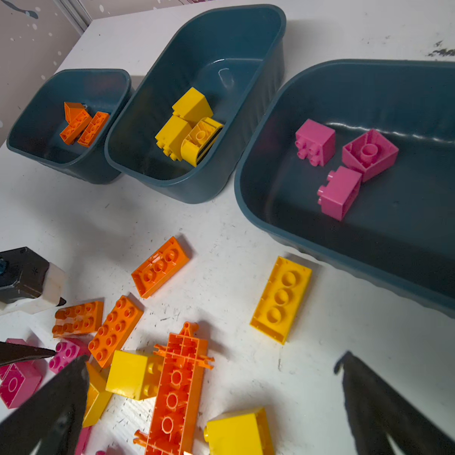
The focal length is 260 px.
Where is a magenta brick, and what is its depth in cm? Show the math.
Position in the image: (314, 135)
Opposite edges: (296, 136), (335, 152)
Apparent span = sqrt((335 - 296)^2 + (152 - 136)^2) = 42 px
Actual span: about 4.1 cm
Depth = focal length * actual span / apparent span = 260 * 4.1 / 42 = 25.4 cm
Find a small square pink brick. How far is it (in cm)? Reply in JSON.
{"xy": [21, 381], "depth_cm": 28.3}
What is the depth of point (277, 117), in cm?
24.5
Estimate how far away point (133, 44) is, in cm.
53.8
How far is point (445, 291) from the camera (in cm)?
18.8
